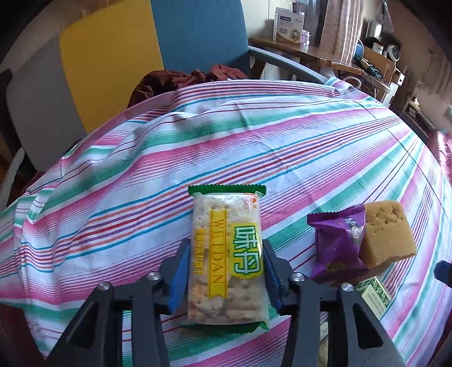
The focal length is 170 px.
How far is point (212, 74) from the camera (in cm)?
30.2
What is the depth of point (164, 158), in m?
0.156
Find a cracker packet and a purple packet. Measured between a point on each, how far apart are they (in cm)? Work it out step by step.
Cracker packet: pixel (226, 292), depth ≈ 8.7 cm
Purple packet: pixel (339, 231), depth ≈ 9.6 cm
Difference in the image plane ≈ 8.2 cm
Depth difference = 9.6 − 8.7 = 0.9 cm
Total distance = √(difference in the image plane² + depth difference²) = √(8.2² + 0.9²) = 8.2 cm
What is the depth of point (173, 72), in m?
0.341
